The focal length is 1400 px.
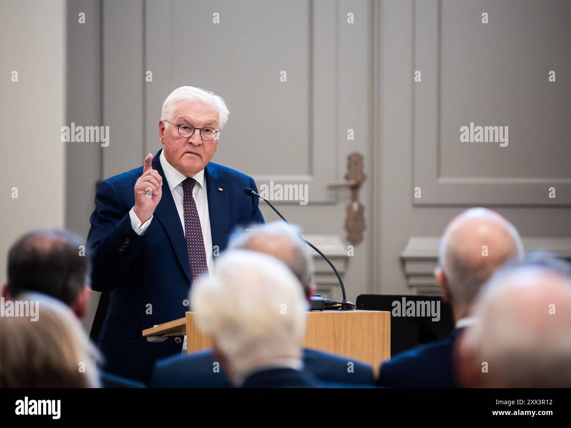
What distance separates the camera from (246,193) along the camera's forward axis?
5.75 metres

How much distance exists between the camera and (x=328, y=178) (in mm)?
8563

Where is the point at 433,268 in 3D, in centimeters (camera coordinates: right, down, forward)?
(88, 33, 834)

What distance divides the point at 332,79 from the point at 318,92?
12cm

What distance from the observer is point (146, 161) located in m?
5.02

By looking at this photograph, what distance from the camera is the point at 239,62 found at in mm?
8570

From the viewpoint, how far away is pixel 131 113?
854 cm

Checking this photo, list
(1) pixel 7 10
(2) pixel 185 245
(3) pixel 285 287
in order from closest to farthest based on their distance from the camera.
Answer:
1. (3) pixel 285 287
2. (2) pixel 185 245
3. (1) pixel 7 10

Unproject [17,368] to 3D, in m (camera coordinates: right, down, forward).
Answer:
(-0.46, 0.27, 2.42)

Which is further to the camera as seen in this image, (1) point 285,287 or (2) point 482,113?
(2) point 482,113

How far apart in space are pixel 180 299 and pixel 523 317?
11.1ft

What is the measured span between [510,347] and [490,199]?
637cm

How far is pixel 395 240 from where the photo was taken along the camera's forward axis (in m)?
8.54

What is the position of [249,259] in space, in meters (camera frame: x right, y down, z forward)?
(-0.06, 0.08, 2.50)

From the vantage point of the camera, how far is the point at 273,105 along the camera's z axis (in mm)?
8578

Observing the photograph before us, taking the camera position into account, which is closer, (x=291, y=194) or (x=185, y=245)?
(x=185, y=245)

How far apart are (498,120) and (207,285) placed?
6.43 meters

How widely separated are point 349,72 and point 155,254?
335 centimetres

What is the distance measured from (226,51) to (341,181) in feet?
3.49

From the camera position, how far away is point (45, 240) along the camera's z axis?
3.15m

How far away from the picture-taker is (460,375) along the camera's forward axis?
299 cm

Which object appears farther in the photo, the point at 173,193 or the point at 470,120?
the point at 470,120

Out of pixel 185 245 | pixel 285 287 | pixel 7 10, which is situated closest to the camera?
pixel 285 287
